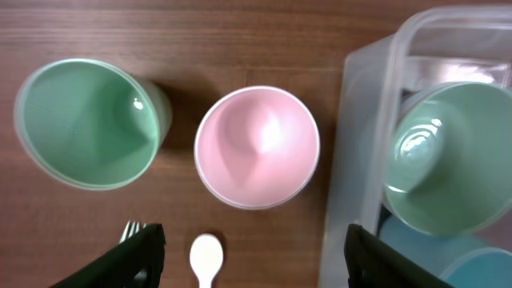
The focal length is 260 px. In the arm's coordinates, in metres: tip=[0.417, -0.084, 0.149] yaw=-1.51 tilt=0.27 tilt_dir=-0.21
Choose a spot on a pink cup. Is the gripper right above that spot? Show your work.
Pink cup: at (257, 149)
Going straight down, the gripper lands at: (244, 149)
Gap right in the image ≈ 0.012 m
Gap up in the image ≈ -0.001 m
Image right, in the arm's axes = (cos(yaw), sin(yaw)) = (cos(-1.51), sin(-1.51)) = (0.061, -0.998)
Image up, in the arm's axes = (-sin(yaw), cos(yaw)) = (0.998, 0.061)
Move = gap right × image right + gap up × image up = 0.012 × (0.061, -0.998) + (-0.001) × (0.998, 0.061) = (0.000, -0.012) m
Target = tip + move = (0.417, -0.084) + (0.000, -0.012) = (0.417, -0.096) m
Length of the move = √(0.000² + (-0.012)²) = 0.012 m
Lined up (within 0.02 m)? 0.012 < 0.02, so yes
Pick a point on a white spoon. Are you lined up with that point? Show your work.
White spoon: at (206, 257)
Going straight down, the gripper lands at: (244, 149)
Gap right in the image ≈ -0.037 m
Gap up in the image ≈ -0.112 m
Image right, in the arm's axes = (cos(yaw), sin(yaw)) = (cos(-1.51), sin(-1.51)) = (0.061, -0.998)
Image up, in the arm's axes = (-sin(yaw), cos(yaw)) = (0.998, 0.061)
Move = gap right × image right + gap up × image up = -0.037 × (0.061, -0.998) + (-0.112) × (0.998, 0.061) = (-0.114, 0.030) m
Target = tip + move = (0.417, -0.084) + (-0.114, 0.030) = (0.303, -0.054) m
Length of the move = √((-0.114)² + 0.030²) = 0.118 m
Lined up (within 0.02 m)? 0.118 ≥ 0.02, so no
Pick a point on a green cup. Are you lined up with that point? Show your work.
Green cup: at (93, 113)
Going straight down, the gripper lands at: (244, 149)
Gap right in the image ≈ -0.117 m
Gap up in the image ≈ 0.035 m
Image right, in the arm's axes = (cos(yaw), sin(yaw)) = (cos(-1.51), sin(-1.51)) = (0.061, -0.998)
Image up, in the arm's axes = (-sin(yaw), cos(yaw)) = (0.998, 0.061)
Move = gap right × image right + gap up × image up = -0.117 × (0.061, -0.998) + 0.035 × (0.998, 0.061) = (0.028, 0.119) m
Target = tip + move = (0.417, -0.084) + (0.028, 0.119) = (0.445, 0.035) m
Length of the move = √(0.028² + 0.119²) = 0.122 m
Lined up (within 0.02 m)? 0.122 ≥ 0.02, so no
